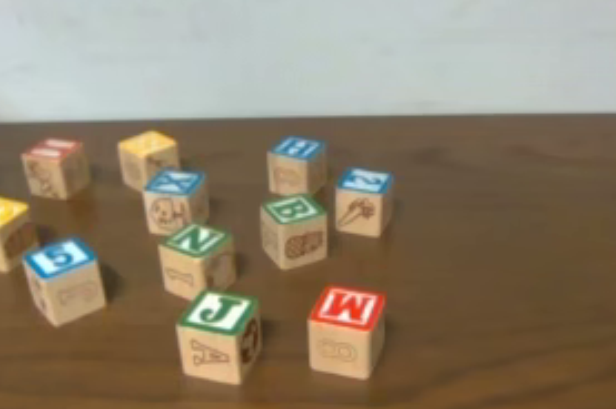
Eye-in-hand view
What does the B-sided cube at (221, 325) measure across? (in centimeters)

4.1cm.

